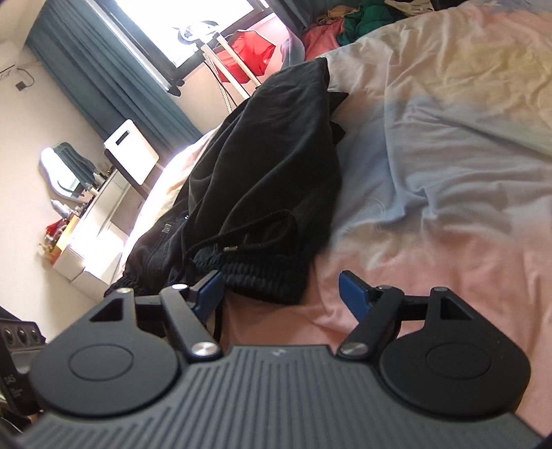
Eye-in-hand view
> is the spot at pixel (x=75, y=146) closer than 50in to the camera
no
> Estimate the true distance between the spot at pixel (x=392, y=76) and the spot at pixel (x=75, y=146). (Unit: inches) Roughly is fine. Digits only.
91
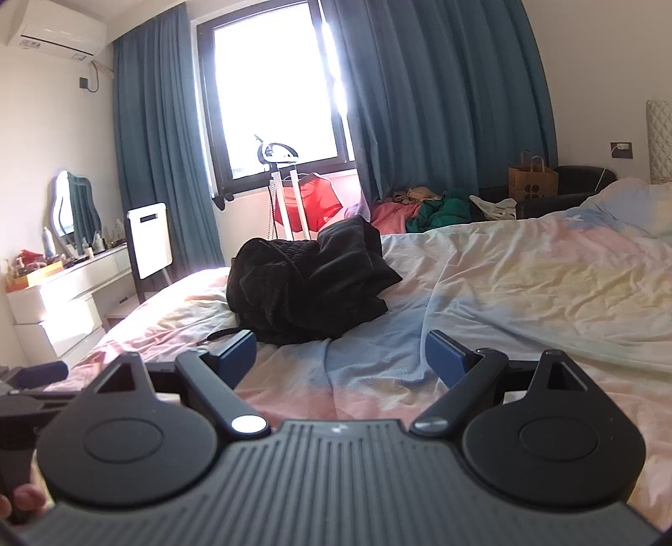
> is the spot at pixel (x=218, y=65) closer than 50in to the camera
no
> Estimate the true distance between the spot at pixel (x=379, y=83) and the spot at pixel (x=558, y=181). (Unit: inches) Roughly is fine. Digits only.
49
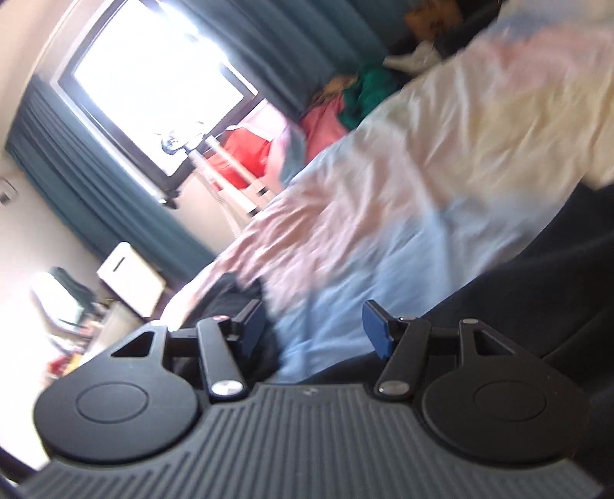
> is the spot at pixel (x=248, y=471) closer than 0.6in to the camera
no
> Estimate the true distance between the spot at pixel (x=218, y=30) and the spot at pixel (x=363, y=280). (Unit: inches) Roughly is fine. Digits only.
62
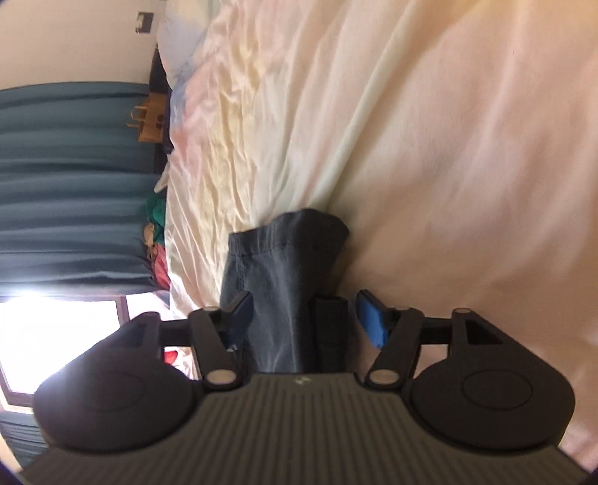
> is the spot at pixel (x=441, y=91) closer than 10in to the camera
yes
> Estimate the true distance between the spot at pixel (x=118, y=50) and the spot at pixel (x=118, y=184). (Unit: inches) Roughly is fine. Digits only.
34
